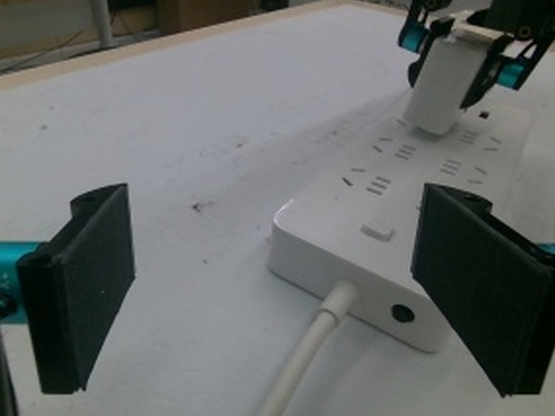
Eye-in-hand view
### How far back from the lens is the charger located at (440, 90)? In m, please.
around 0.252m

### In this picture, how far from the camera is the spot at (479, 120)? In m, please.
around 0.295m

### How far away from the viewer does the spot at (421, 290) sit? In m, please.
around 0.170m

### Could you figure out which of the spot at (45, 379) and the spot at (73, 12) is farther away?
the spot at (73, 12)

